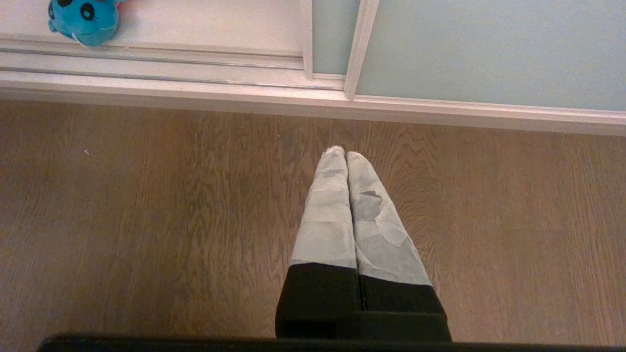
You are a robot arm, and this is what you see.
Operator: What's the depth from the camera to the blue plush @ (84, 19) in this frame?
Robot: 56.9cm.
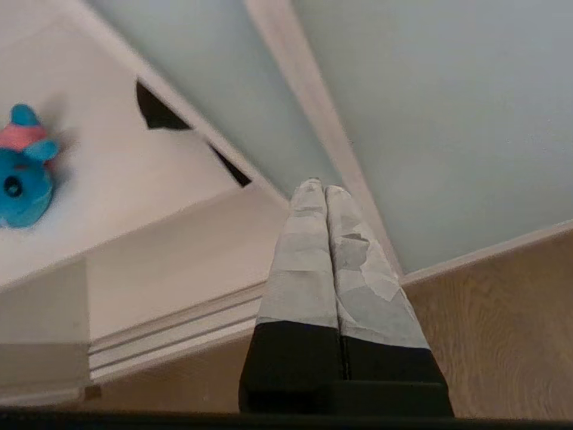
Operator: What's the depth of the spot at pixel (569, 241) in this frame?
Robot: 82.7cm.
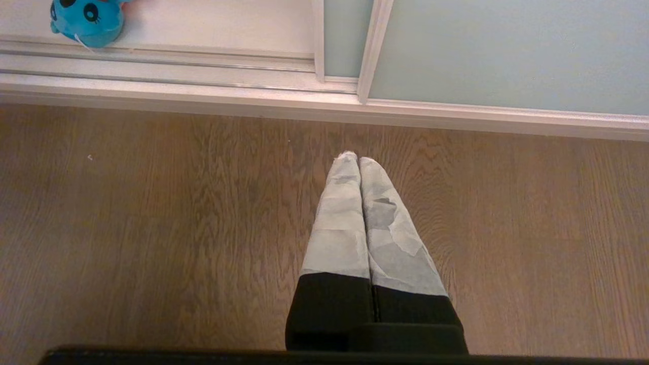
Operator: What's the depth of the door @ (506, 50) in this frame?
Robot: 45.4cm.
